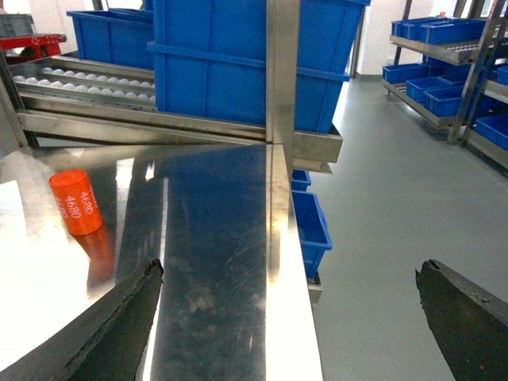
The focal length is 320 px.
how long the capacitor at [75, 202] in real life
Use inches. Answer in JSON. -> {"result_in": 3.8}
